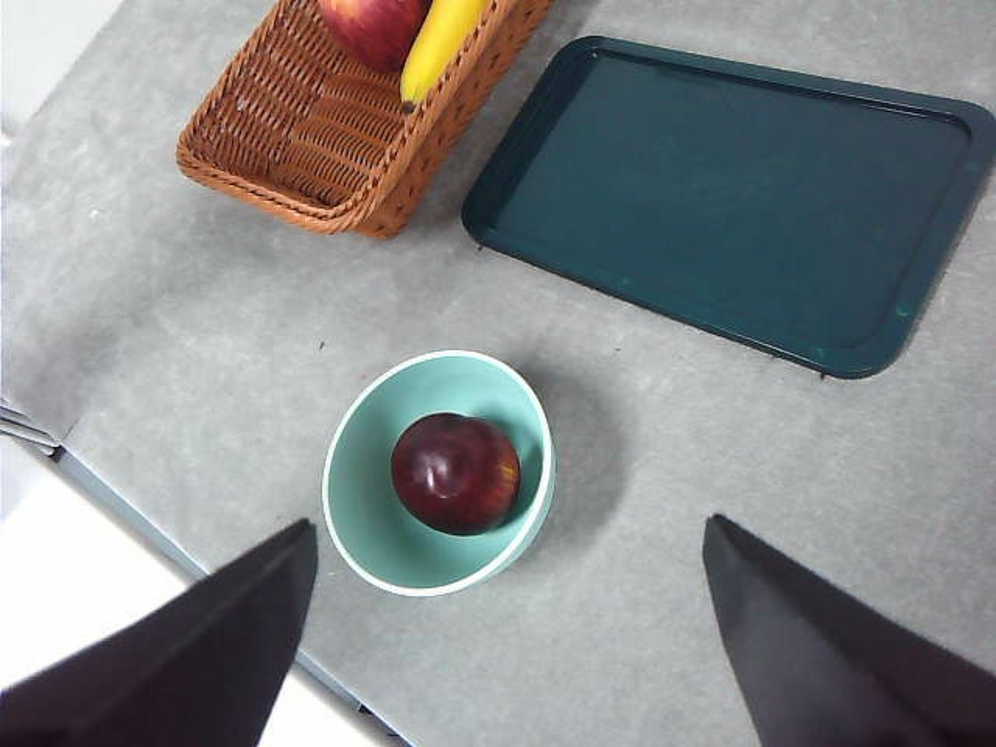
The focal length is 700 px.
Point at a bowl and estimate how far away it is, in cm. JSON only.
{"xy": [361, 514], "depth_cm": 35.0}
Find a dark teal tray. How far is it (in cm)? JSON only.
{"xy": [732, 203], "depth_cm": 39.0}
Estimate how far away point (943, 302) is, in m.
0.334
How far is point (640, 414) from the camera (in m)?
0.367
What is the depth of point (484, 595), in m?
0.361
